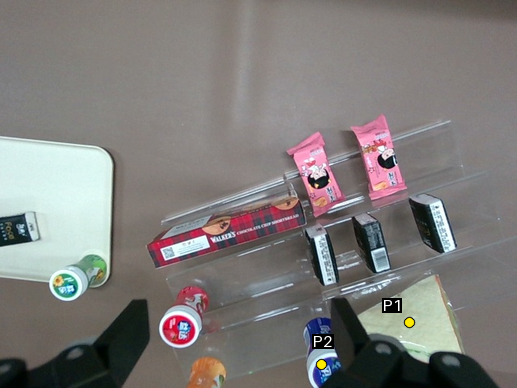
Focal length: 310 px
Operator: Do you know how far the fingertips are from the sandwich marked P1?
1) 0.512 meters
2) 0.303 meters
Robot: 2
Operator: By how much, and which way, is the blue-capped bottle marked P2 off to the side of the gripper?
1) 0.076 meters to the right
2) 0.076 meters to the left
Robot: 1
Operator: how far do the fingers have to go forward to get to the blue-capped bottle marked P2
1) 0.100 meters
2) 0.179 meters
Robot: 2
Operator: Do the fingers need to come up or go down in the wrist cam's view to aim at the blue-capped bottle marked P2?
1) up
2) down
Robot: 2
